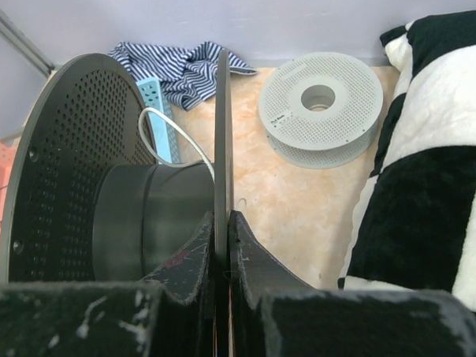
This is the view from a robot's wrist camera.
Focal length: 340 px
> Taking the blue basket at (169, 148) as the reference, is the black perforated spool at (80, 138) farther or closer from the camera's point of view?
Closer.
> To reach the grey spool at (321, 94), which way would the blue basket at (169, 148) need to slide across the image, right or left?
Right.
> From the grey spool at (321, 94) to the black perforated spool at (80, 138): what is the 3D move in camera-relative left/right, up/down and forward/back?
0.211 m left; 0.114 m down; 0.435 m back.
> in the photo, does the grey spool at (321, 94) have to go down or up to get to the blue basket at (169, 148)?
Down.
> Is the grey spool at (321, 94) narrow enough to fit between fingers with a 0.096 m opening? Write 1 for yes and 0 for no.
0
